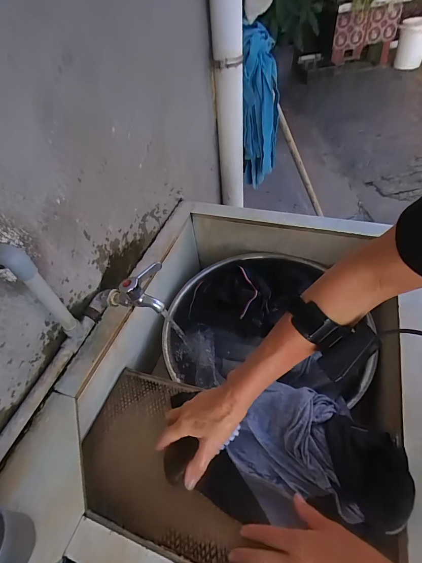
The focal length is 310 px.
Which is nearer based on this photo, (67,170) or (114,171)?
(67,170)

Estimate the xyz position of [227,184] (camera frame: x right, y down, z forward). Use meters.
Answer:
(0.054, -0.308, 0.980)

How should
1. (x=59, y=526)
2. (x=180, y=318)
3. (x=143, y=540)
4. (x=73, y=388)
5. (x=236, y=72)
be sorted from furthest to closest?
(x=236, y=72), (x=180, y=318), (x=73, y=388), (x=143, y=540), (x=59, y=526)

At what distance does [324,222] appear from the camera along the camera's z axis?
0.653 meters

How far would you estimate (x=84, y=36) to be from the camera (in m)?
0.734

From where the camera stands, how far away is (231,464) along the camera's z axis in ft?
1.381

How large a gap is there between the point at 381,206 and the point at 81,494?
174.4cm

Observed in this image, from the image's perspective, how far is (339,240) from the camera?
2.112 feet

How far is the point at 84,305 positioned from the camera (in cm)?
50.4

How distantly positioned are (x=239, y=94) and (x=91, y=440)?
0.821 meters

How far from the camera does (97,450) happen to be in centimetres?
48.8

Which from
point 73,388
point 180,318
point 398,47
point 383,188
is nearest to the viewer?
point 73,388

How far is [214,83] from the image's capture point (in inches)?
29.45

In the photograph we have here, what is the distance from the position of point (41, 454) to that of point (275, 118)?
3.012ft

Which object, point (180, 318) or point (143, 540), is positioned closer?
point (143, 540)

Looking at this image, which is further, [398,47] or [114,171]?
[398,47]

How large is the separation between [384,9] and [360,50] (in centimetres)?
25.5

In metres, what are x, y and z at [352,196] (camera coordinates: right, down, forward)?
(0.816, -0.492, 1.769)

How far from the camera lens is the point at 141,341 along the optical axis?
2.072 feet

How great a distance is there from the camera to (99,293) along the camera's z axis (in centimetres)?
52.2

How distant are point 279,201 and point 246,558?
1626mm

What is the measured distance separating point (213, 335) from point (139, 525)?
0.315m

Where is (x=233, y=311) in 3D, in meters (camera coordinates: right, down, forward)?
(0.046, 0.061, 0.628)
